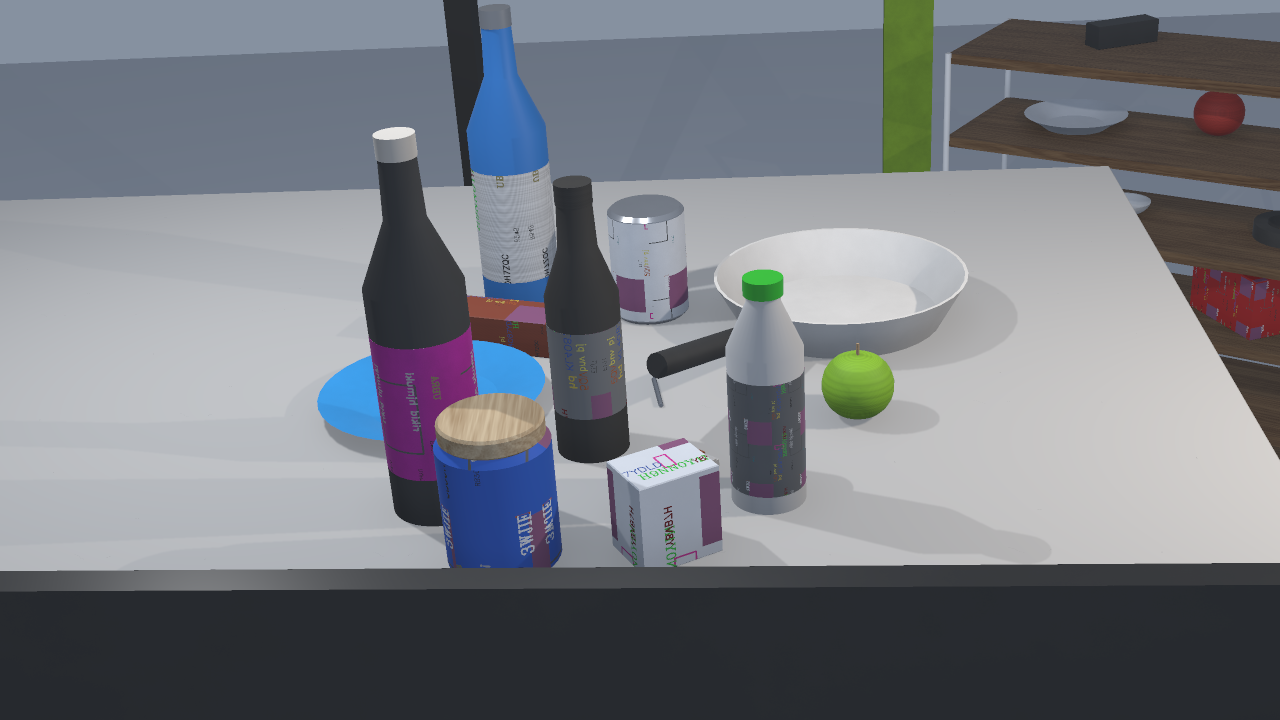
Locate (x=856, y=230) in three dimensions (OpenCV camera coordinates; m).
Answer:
(0.220, -0.132, 1.597)

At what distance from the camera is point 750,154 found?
447.4 cm

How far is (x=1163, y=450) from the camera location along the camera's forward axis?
1.24 meters

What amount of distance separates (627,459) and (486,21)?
51.5cm

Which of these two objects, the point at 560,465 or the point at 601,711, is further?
the point at 560,465

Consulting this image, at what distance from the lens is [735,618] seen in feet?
2.68

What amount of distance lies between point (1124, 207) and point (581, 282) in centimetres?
78.1

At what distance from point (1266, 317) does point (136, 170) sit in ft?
11.03

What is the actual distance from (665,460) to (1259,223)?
1716 millimetres

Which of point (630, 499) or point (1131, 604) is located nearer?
point (1131, 604)

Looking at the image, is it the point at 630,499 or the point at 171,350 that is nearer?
the point at 630,499

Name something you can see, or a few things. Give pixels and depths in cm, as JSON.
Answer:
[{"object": "bottle", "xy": [414, 329], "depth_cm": 113.5}]

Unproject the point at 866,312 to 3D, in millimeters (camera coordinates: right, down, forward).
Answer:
(217, -46, 1509)

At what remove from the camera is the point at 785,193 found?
1841mm

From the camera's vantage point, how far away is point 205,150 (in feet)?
15.86

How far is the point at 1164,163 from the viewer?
8.034 feet

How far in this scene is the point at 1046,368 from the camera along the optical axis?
1386mm

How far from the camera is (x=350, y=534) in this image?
120.3 cm
